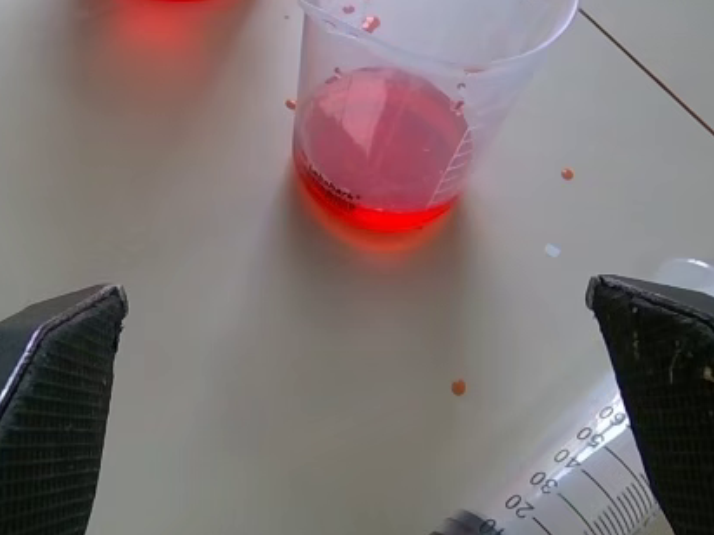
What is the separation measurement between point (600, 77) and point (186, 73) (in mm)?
180

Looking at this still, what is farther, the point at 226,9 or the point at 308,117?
the point at 226,9

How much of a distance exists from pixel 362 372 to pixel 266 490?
48mm

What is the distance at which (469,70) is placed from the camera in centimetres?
19.0

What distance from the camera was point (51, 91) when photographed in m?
0.26

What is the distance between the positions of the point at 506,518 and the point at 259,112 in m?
0.17

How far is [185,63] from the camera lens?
272 millimetres

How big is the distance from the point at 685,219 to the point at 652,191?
0.054ft

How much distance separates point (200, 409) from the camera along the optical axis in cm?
21.1

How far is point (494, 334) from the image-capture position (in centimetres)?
24.0

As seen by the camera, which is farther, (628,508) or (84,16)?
(84,16)

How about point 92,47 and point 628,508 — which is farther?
point 92,47

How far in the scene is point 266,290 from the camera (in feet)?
0.77

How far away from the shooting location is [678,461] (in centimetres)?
8.3

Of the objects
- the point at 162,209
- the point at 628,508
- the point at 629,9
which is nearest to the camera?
the point at 628,508

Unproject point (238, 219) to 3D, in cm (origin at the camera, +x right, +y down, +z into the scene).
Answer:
(-4.3, -1.7, 24.4)

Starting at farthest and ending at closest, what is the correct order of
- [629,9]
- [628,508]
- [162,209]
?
[629,9] > [162,209] > [628,508]

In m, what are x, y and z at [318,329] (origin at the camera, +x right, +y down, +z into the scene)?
(-0.013, 0.021, 0.230)

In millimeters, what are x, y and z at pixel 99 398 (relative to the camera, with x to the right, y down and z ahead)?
(-33, 17, 86)

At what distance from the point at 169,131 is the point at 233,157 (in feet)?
0.09

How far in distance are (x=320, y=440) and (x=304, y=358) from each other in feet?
0.09

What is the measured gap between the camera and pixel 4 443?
2.42 inches

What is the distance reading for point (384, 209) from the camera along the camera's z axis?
0.24 m
